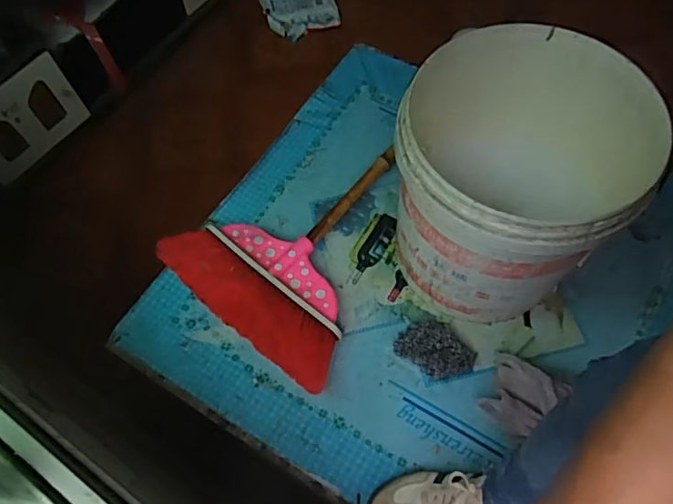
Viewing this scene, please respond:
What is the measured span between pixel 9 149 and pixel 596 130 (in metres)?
1.610

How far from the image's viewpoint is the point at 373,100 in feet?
3.455

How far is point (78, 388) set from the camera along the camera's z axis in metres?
1.637

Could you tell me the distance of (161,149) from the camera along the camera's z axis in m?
1.844

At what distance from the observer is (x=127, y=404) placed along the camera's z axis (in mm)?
1671

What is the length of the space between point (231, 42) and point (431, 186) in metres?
1.647

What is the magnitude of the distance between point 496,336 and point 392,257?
205 millimetres

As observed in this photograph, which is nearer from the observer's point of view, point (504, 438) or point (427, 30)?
point (504, 438)

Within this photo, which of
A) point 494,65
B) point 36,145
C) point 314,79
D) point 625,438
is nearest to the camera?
point 625,438

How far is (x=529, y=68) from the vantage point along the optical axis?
69.6cm

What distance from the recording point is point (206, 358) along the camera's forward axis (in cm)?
83.3

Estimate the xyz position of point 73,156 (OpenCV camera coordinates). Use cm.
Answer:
(-84.6, -30.8, 172.2)

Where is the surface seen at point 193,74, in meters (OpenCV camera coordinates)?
(-0.496, -0.616, 1.870)

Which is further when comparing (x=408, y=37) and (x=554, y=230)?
(x=408, y=37)

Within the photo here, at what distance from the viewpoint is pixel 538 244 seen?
1.934ft

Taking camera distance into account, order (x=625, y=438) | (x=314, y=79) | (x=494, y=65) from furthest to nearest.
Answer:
(x=314, y=79) → (x=494, y=65) → (x=625, y=438)

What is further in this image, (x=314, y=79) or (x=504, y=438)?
(x=314, y=79)

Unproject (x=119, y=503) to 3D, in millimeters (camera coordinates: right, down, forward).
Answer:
(-207, 241, 514)

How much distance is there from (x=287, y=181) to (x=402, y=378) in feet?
1.322

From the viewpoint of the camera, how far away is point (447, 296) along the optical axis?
2.590 feet

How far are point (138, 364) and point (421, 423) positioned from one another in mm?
436

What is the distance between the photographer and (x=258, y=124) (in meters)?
1.943

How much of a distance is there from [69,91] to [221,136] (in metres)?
0.496
